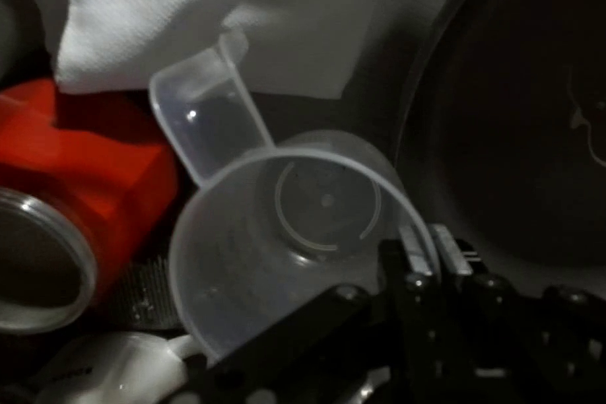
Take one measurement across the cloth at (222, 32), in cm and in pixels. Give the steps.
Actual size ~ 15.5 cm
Edges: (45, 32), (365, 32)
Apparent size = 365 - 45 = 320 px
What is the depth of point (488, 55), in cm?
25.1
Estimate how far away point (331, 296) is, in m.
0.12
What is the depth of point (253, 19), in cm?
21.2
